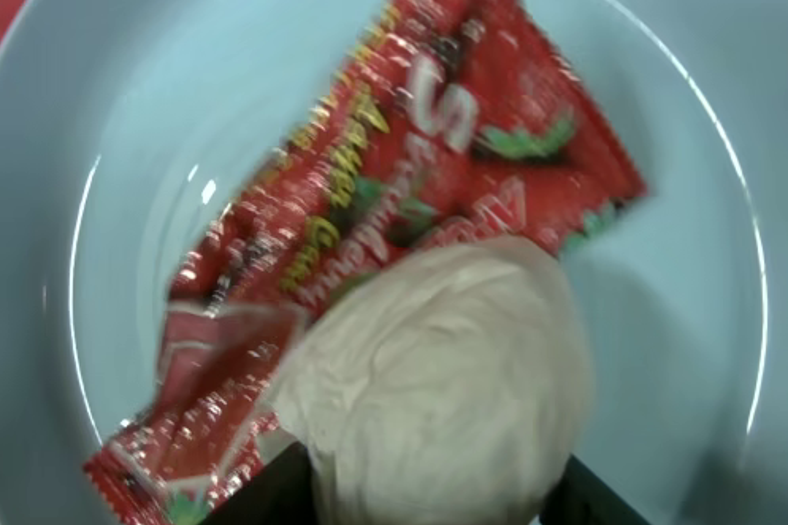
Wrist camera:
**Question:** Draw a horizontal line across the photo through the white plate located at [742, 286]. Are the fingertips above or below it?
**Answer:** The fingertips appear below the white plate located at [742, 286] in the photo.

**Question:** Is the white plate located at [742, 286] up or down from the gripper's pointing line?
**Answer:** In the gripper's frame, pointing straight at the white plate located at [742, 286] requires the gripper to move up.

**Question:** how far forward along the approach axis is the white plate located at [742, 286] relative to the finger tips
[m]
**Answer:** Counting only the direction the gripper points, the white plate located at [742, 286] is ahead of the jaw tips by 0.008 m.

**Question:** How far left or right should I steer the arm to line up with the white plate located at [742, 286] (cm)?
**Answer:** The horizontal offset in the image from the tool tip to the white plate located at [742, 286] is 5.4 cm right.

